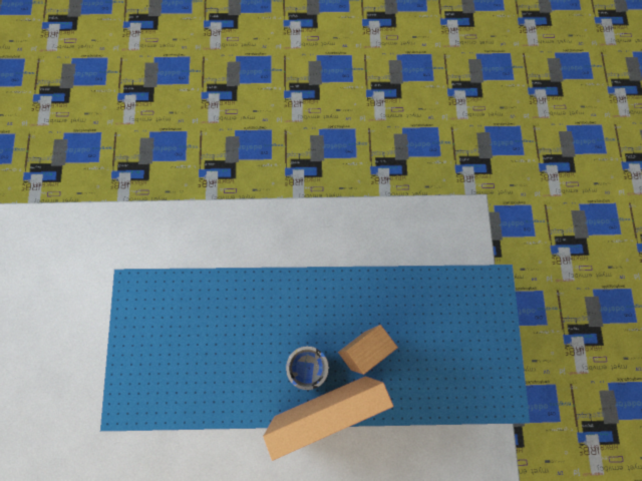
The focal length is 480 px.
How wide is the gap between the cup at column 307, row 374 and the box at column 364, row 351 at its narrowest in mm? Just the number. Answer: 23
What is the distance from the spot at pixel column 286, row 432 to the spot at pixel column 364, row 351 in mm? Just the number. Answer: 131
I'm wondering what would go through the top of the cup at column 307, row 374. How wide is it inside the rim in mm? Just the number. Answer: 54
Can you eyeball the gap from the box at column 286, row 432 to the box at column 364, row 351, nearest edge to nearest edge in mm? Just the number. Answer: 17
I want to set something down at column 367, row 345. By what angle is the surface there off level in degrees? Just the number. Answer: 0
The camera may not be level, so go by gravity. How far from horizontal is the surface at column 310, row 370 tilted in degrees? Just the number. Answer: 1
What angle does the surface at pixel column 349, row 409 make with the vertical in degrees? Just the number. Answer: 90
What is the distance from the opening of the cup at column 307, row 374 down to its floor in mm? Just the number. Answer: 46
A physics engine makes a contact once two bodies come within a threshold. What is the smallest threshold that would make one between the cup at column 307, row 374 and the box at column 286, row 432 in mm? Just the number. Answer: 17
